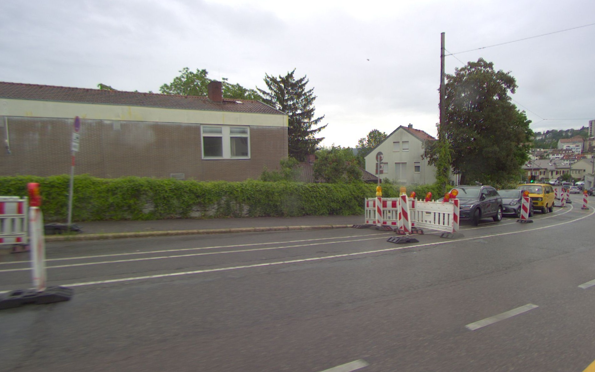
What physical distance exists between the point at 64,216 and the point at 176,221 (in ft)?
10.8

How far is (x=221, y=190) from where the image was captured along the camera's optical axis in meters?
12.4

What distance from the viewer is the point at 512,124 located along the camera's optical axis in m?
35.0

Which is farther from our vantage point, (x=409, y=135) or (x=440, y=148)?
(x=409, y=135)

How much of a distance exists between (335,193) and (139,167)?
1189 centimetres

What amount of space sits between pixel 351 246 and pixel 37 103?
18.0m

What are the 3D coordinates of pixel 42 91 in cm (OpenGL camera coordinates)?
(-1462, 521, -1934)

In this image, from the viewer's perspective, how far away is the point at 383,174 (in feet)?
143

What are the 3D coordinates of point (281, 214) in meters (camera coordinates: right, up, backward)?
(-0.63, -1.10, -13.24)

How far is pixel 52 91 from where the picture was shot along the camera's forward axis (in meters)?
19.7

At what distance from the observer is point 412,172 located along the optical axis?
43.8 meters

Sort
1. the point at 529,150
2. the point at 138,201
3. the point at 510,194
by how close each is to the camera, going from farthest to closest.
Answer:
the point at 529,150
the point at 510,194
the point at 138,201

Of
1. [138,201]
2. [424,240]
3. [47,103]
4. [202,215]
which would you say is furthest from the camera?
[47,103]

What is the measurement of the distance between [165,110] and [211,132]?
2.93m

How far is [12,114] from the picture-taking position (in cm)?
1666

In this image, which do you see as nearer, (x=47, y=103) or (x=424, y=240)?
(x=424, y=240)

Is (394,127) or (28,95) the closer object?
(28,95)

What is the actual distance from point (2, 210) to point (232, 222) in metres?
5.66

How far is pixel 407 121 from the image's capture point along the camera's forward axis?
48.6 meters

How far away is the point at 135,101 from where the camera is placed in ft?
66.1

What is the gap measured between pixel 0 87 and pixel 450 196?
23790mm

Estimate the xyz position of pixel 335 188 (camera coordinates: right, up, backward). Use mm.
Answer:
(1747, -97, -15143)

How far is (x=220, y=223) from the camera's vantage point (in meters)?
10.6
